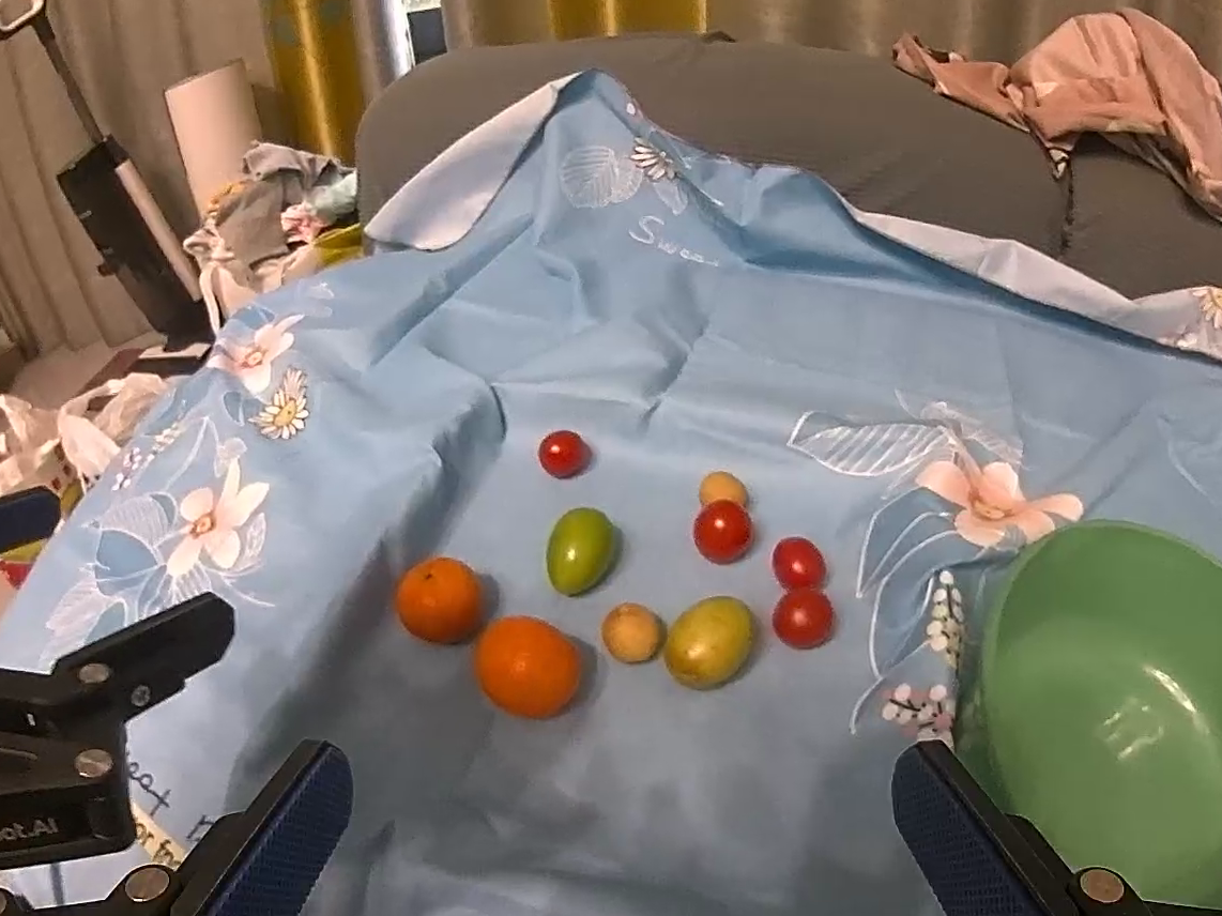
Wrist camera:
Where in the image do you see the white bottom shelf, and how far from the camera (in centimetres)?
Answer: no white bottom shelf in this image
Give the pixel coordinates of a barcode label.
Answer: not in view
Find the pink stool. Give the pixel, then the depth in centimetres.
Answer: can't see any pink stool
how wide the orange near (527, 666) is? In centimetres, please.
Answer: roughly 4.7 centimeters
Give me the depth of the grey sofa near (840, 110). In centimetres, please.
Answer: roughly 49.5 centimeters
